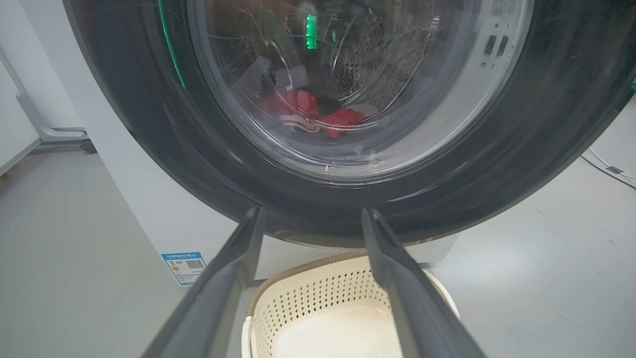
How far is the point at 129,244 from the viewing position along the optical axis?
470 millimetres

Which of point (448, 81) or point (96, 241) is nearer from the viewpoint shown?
point (448, 81)

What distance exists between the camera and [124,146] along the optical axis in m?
0.290

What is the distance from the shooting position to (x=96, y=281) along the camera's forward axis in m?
0.409

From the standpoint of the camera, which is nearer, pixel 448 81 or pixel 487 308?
pixel 448 81

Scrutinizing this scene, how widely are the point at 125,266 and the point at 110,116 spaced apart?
12.19 inches

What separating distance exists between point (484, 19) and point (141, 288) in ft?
2.093

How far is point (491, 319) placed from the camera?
1.711 feet

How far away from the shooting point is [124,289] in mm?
412

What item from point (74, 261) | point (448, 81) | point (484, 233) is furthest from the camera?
point (484, 233)

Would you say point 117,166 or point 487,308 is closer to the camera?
point 117,166

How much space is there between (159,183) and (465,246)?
29.16 inches

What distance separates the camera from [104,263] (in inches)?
17.10

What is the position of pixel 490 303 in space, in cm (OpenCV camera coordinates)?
(40.3, 26.5, 55.4)

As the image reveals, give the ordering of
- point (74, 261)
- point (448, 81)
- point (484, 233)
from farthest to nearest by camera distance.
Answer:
point (484, 233)
point (74, 261)
point (448, 81)

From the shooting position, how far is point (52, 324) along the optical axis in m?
0.349

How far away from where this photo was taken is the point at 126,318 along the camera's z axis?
0.382m

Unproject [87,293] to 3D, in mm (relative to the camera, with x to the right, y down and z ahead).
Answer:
(-393, 175, 393)

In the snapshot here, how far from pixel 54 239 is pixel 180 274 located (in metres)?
0.260

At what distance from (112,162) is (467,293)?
72.2 centimetres

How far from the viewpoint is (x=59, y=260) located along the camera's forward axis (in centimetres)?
41.9

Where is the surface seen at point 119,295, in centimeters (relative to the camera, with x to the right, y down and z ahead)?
(-34.2, 18.2, 40.3)

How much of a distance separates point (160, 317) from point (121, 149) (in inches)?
11.29
